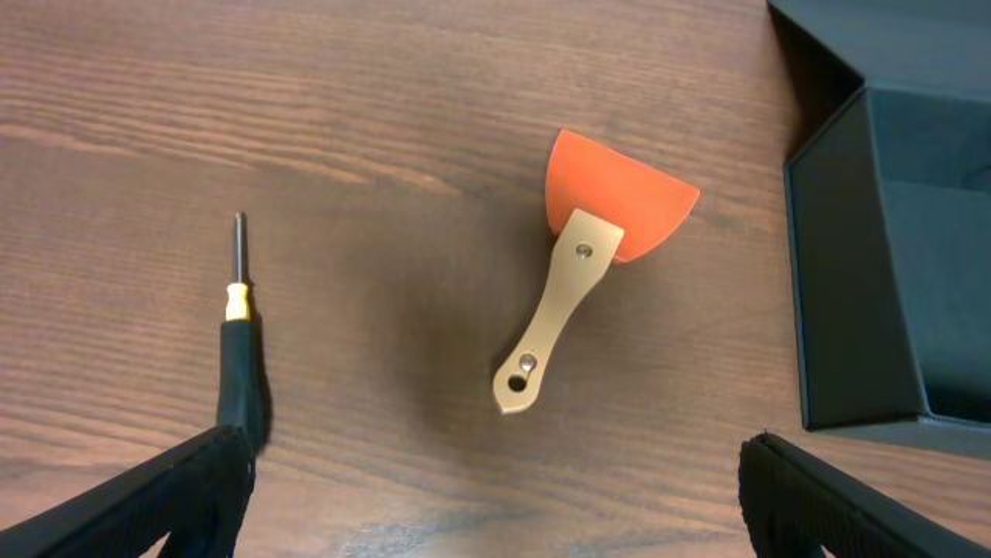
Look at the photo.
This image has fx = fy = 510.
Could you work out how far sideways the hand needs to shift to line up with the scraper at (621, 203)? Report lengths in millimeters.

78 millimeters right.

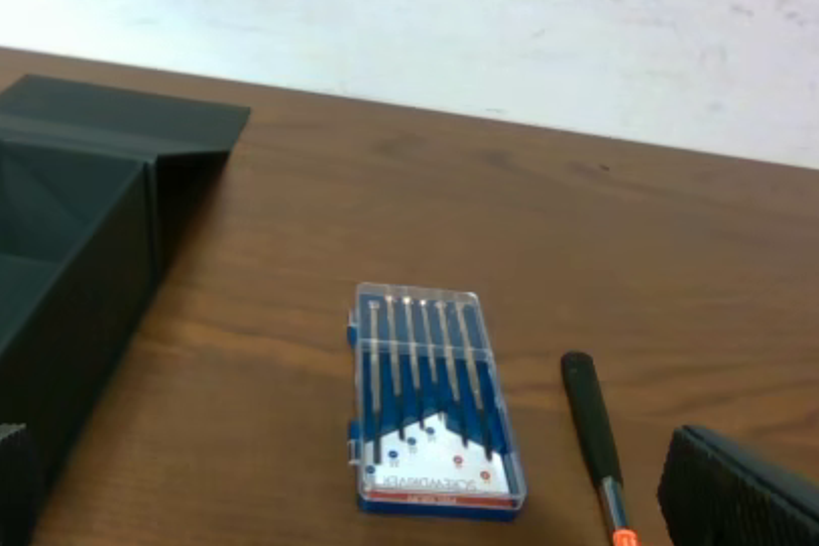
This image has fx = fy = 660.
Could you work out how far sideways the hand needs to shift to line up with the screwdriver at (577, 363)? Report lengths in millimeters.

122 millimeters right.

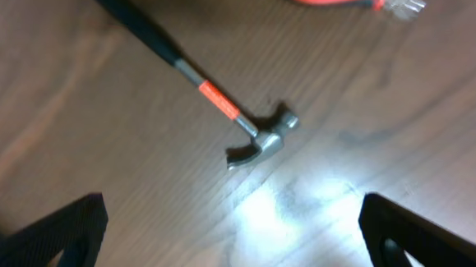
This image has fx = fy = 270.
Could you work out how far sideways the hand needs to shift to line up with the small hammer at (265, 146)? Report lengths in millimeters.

27 millimeters right.

